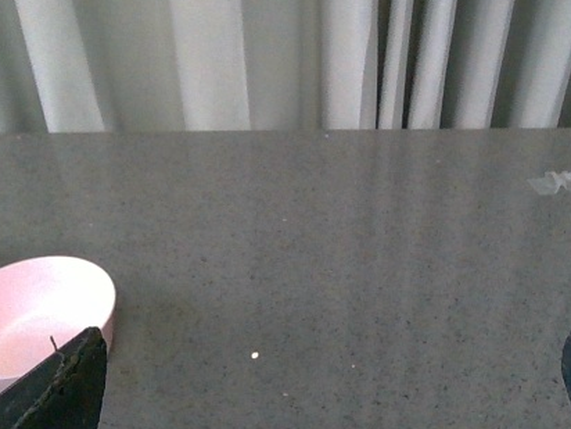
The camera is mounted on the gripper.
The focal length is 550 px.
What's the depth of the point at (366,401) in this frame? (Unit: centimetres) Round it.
approximately 37 cm
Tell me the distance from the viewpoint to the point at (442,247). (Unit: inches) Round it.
approximately 20 in
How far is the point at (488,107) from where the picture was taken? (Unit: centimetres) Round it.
approximately 71 cm
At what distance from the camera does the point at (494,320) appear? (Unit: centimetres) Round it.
approximately 43 cm
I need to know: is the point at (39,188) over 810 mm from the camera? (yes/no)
no
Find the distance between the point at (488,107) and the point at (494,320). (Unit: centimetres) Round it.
approximately 37 cm
